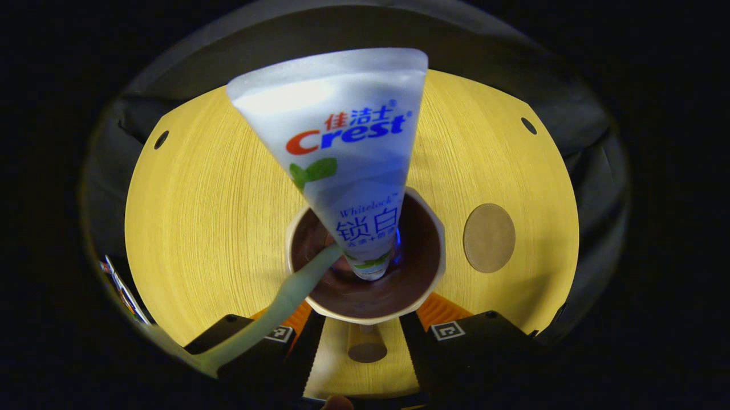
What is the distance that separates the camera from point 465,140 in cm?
21.5

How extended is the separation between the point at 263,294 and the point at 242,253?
0.058m

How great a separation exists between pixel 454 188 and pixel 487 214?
0.208ft

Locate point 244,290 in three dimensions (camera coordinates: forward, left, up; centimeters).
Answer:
(15.9, 13.8, -10.5)

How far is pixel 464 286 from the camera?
6.79 inches

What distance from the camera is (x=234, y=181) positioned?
0.178 m

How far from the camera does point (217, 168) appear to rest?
0.176 meters

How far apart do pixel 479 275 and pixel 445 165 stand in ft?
0.527

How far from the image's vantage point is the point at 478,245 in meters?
0.186

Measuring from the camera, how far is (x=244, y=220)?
17.5 cm

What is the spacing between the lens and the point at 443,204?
18.6 cm

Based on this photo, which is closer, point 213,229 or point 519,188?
point 213,229

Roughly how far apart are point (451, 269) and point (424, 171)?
0.127 meters

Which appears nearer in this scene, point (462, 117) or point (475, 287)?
point (475, 287)

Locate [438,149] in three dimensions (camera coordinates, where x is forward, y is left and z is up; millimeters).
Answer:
(199, -92, 85)

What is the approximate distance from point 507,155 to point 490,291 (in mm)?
255

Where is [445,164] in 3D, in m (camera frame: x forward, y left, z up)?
(0.196, -0.097, 0.063)

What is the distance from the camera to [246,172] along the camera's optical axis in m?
0.182

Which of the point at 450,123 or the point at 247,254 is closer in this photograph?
the point at 247,254

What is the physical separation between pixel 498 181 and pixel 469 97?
0.214 meters

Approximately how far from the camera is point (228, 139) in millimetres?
187
